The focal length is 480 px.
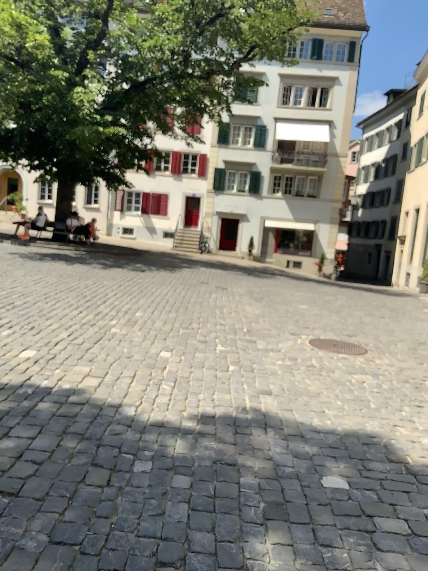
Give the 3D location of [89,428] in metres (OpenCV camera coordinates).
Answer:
(-0.87, 0.99, 3.31)

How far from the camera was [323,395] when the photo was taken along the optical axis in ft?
14.7

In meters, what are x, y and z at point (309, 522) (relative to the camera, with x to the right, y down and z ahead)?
(0.50, 1.26, 2.56)

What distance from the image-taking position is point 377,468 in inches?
126

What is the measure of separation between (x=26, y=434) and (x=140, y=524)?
3.77 ft

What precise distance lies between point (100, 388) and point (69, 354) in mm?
871

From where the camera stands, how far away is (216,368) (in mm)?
4898

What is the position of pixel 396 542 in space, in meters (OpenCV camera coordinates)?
(0.93, 1.32, 2.45)

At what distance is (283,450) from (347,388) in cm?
162

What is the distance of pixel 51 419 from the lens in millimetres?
3375

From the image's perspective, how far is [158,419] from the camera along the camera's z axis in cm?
360

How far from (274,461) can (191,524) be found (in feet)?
2.93

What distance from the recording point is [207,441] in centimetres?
333

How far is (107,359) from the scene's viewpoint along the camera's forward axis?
4.79m

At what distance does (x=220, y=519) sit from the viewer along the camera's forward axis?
2.48 metres

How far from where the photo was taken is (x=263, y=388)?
4469mm
